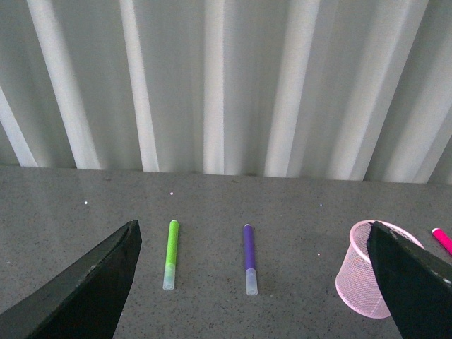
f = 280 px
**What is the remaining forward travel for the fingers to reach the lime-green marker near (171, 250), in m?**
0.248

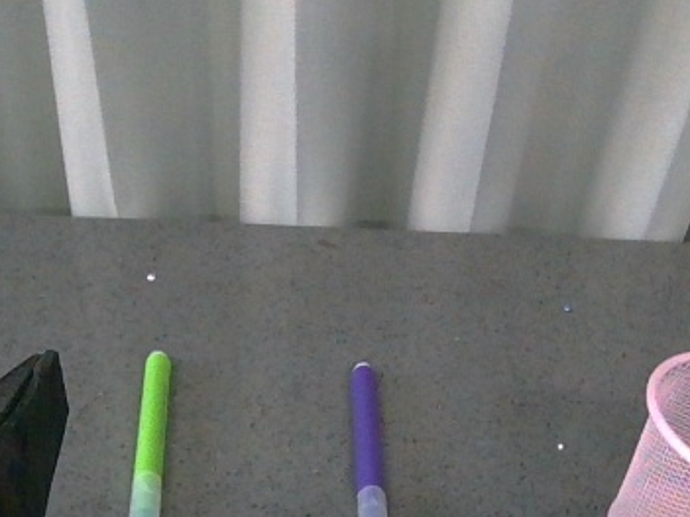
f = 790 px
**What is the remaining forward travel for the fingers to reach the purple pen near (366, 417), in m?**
0.269

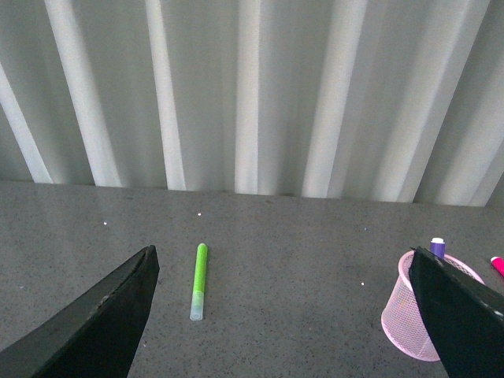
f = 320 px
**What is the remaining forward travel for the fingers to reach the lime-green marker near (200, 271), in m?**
0.264

